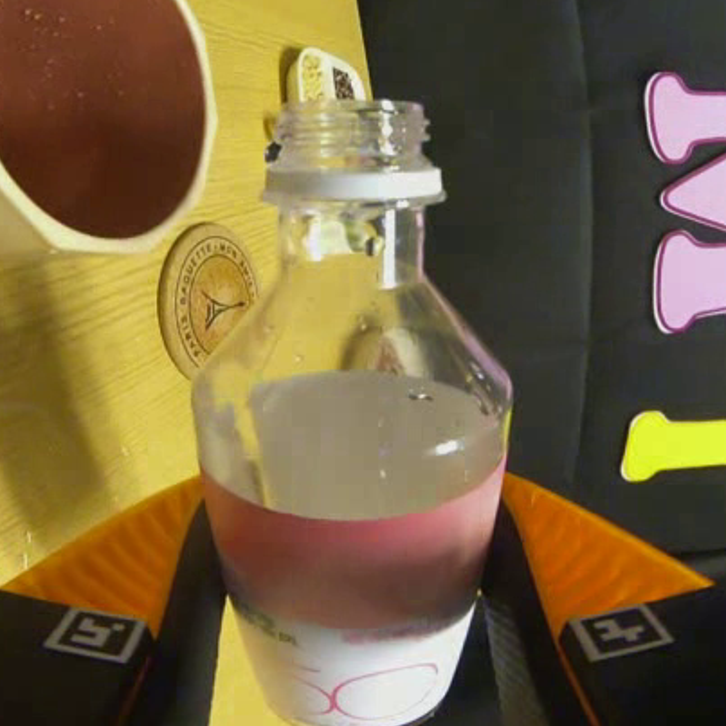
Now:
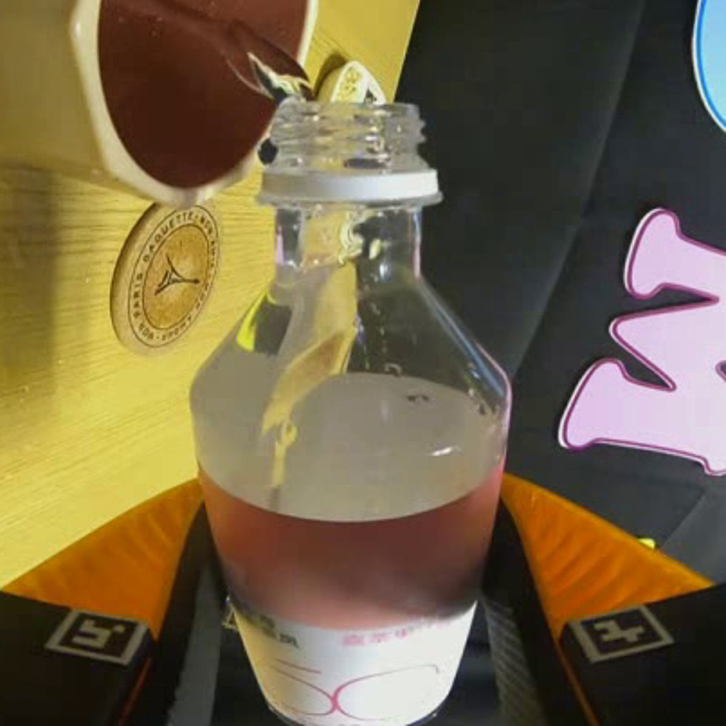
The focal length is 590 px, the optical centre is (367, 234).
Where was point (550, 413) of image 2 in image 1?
[639, 301]
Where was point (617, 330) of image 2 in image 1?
[668, 201]
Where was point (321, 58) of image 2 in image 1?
[272, 59]
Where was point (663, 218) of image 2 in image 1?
[666, 81]
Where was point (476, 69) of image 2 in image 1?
[429, 15]
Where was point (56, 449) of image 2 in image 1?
hidden
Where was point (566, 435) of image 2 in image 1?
[663, 318]
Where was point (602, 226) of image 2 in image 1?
[611, 107]
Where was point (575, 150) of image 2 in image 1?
[557, 58]
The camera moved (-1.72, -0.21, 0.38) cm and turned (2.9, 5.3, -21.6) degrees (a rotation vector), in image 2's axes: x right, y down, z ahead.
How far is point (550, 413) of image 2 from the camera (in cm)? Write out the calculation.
In image 1: (639, 301)
Lens distortion: too large to triangulate
Depth ≈ 66.5 cm
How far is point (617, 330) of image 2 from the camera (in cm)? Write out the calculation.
In image 1: (668, 201)
Lens distortion: too large to triangulate
Depth ≈ 63.4 cm
